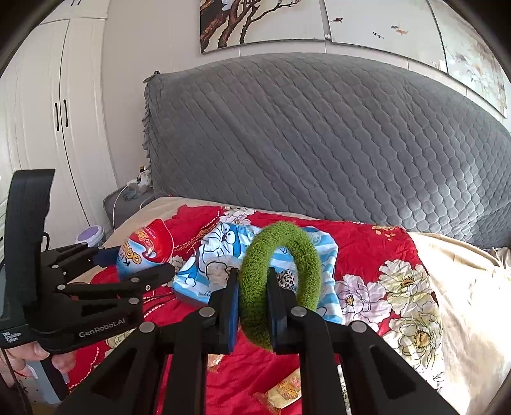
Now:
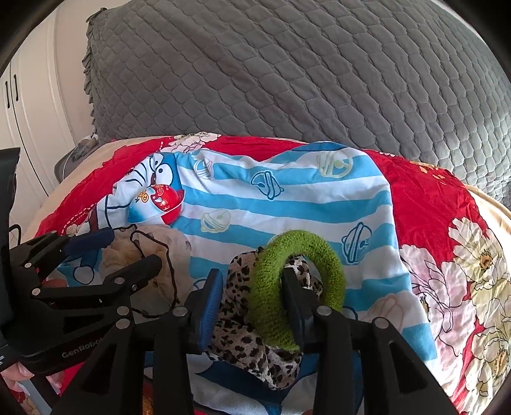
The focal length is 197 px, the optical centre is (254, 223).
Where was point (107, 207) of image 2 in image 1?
[204, 250]
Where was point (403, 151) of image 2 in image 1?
[373, 217]
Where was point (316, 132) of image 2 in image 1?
[314, 210]
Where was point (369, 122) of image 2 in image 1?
[348, 201]
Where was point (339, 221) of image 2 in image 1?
hidden
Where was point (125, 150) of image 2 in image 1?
[190, 210]
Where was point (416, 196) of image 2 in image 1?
[363, 250]
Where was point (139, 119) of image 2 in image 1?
[194, 185]
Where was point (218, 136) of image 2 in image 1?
[254, 211]
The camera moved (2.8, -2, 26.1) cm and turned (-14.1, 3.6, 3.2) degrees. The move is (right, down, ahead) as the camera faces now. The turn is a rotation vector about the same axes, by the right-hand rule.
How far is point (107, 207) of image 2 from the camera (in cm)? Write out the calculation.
In image 1: (204, 250)
Lens distortion: too large to triangulate
Depth by eye ≈ 18.2 cm
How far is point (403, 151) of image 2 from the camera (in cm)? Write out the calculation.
In image 1: (373, 217)
Lens distortion: too large to triangulate
Depth by eye ≈ 33.5 cm
